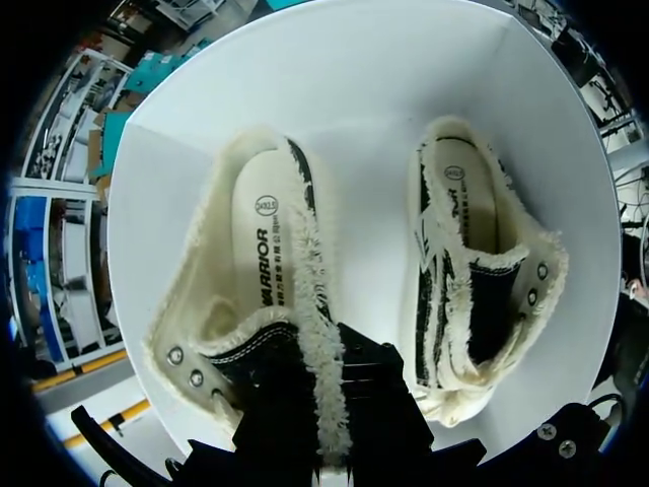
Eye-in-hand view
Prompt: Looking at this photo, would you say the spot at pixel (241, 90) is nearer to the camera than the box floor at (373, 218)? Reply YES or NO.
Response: YES

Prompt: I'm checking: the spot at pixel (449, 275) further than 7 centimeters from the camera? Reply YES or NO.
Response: YES

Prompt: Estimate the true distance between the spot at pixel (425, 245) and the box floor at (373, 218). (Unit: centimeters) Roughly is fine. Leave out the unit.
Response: 6

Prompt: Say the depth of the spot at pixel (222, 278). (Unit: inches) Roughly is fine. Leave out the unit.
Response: 4

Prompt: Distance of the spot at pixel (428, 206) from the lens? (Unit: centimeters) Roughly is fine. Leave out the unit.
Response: 12

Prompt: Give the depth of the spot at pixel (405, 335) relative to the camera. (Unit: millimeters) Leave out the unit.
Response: 169

